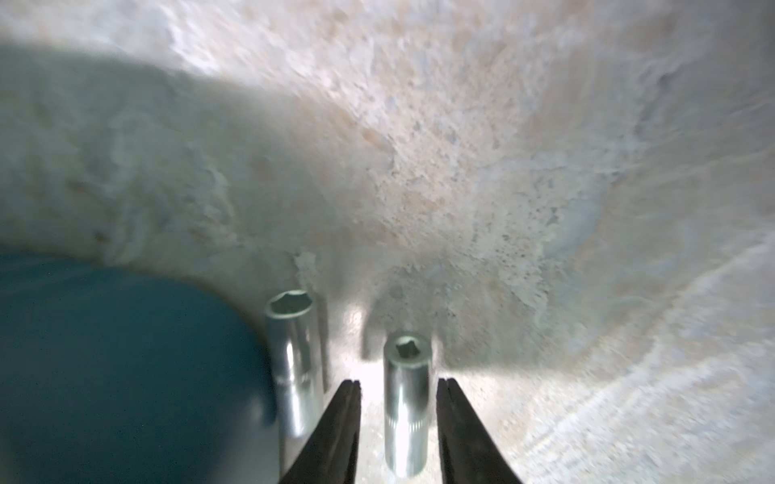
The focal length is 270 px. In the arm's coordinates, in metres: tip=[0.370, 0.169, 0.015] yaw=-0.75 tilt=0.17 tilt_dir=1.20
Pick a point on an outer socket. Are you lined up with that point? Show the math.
Outer socket: pixel (407, 347)
Spot straight below the gripper: (393, 394)
Gap right in the picture ≈ 0.004 m
Gap up in the picture ≈ 0.016 m
Picture right, in the arm's axes = (cos(yaw), sin(yaw)) = (cos(-0.75), sin(-0.75)) = (0.732, -0.682)
Picture up, in the arm's axes = (-sin(yaw), cos(yaw)) = (0.682, 0.732)
Move = gap right · picture right + gap up · picture up = 0.004 · (0.732, -0.682) + 0.016 · (0.682, 0.732) = (0.014, 0.009) m
New position = tip + move = (0.370, 0.169) + (0.014, 0.009) = (0.384, 0.178) m
Length of the move = √(0.014² + 0.009²) = 0.017 m
Lined up (within 0.02 m)? 0.017 < 0.02, so yes
